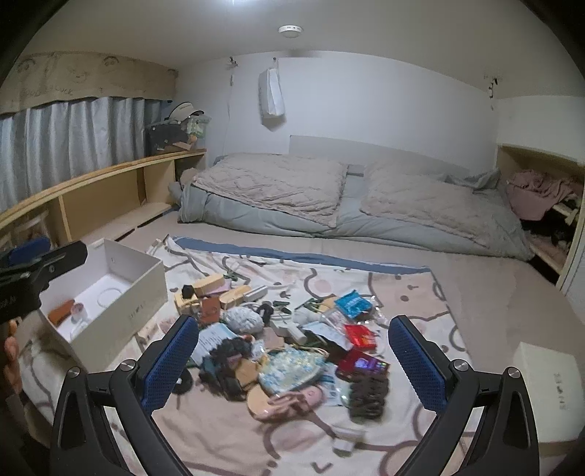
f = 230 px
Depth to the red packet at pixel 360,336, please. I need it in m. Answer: 0.416 m
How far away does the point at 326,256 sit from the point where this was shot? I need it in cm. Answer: 71.8 cm
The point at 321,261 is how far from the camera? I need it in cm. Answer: 68.1 cm
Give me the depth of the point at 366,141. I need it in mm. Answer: 1119 mm
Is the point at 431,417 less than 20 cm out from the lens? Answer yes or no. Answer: no
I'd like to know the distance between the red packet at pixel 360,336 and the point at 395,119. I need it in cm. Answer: 118.7 cm
